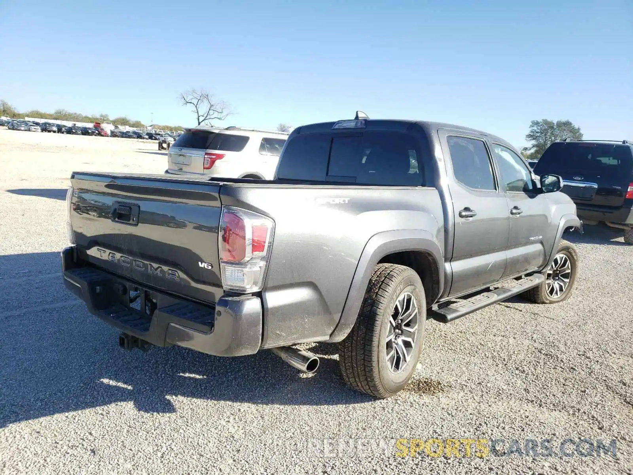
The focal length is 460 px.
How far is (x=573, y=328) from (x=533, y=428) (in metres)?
2.30

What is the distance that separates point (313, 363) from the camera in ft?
9.02

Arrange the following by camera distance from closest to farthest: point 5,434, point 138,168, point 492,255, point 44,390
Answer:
point 5,434
point 44,390
point 492,255
point 138,168

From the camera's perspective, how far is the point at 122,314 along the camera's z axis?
118 inches

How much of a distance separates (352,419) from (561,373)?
1.91m

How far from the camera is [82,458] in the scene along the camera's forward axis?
247 centimetres

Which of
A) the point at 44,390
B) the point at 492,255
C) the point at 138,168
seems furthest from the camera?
the point at 138,168

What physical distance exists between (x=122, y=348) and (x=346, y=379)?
166 centimetres

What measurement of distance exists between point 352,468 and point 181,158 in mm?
8635

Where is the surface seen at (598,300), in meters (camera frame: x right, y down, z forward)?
(3.58, 0.80, 5.89)

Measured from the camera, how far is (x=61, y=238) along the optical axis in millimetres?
7332

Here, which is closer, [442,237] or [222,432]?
[222,432]

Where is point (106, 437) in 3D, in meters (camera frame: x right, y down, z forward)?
(-1.20, 1.14, 2.66)

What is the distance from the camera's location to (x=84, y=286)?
3.07 m

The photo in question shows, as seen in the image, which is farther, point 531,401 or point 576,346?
point 576,346

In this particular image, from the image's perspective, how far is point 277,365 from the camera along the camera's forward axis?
3676 mm

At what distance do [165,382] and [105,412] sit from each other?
472mm

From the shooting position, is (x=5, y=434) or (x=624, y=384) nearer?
(x=5, y=434)

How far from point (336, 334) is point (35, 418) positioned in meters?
1.88

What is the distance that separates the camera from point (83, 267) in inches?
135

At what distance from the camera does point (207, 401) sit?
3086mm

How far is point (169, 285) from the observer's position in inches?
108

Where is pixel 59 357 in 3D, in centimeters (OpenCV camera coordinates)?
(-198, 92, 357)
